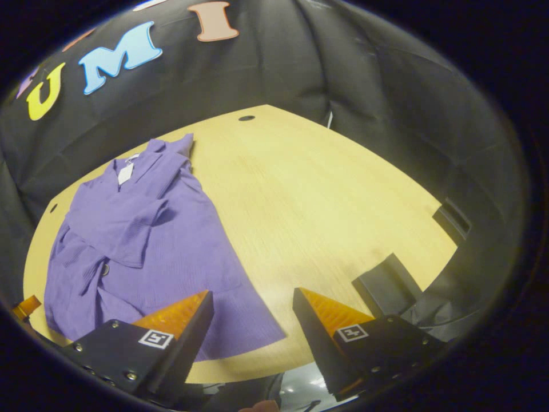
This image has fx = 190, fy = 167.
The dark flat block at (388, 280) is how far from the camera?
It's about 15.3 cm away.
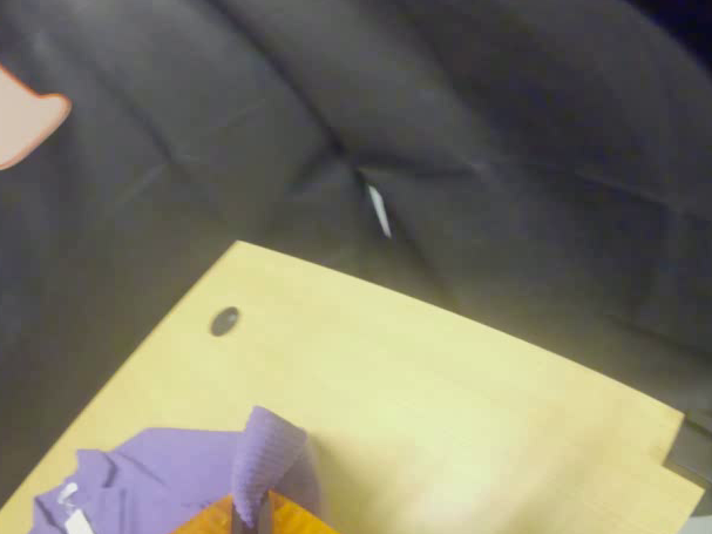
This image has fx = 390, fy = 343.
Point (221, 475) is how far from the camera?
It's about 31.5 cm away.
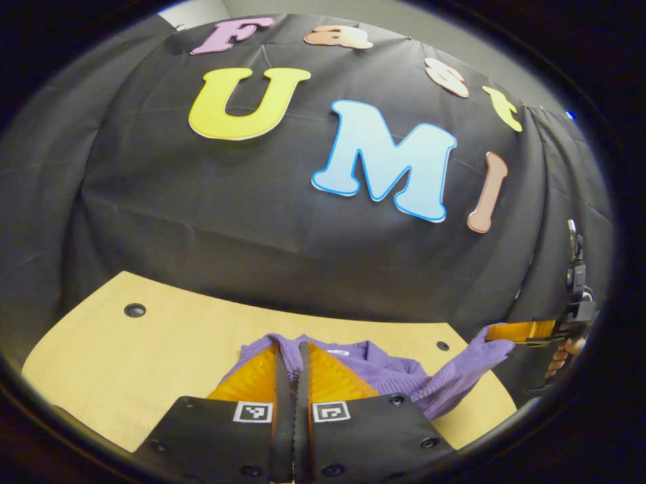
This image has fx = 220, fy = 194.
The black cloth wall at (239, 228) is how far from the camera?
It's about 53.1 cm away.
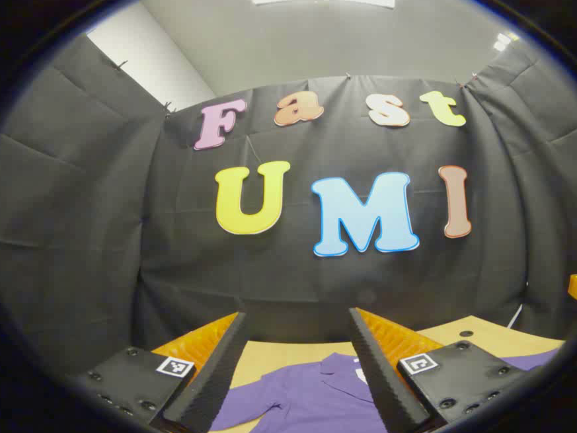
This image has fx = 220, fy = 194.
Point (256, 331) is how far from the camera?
It's about 71.4 cm away.
